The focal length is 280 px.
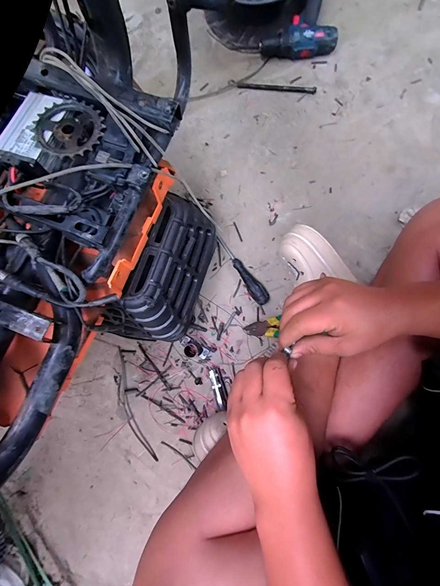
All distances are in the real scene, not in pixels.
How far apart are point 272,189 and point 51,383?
22.24 inches

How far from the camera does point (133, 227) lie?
0.408 m

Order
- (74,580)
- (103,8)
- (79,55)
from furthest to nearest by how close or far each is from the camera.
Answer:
(74,580) > (79,55) > (103,8)

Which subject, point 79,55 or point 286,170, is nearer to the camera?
point 79,55

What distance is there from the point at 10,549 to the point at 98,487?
18.3 cm

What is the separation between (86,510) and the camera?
53.9cm

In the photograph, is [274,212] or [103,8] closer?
[103,8]

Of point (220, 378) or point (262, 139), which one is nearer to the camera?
point (220, 378)

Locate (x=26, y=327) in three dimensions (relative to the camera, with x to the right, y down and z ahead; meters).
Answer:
(-0.208, 0.037, 0.296)

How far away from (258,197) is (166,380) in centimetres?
45.3

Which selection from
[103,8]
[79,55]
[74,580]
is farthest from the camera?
[74,580]

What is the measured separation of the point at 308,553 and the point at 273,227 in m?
0.537

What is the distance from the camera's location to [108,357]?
1.962 ft

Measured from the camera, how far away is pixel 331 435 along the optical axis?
1.421ft

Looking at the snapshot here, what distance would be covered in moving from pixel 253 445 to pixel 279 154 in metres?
0.629

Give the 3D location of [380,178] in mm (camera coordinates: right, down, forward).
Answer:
(374, -266, 642)

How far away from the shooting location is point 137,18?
29.76 inches

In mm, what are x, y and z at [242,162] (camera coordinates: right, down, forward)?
(53, -310, 655)

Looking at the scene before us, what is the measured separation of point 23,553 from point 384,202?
1.022m

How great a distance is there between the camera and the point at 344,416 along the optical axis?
1.397ft

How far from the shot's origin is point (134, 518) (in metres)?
0.532

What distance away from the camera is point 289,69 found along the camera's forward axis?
0.693m

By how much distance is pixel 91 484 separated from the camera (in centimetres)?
55.1
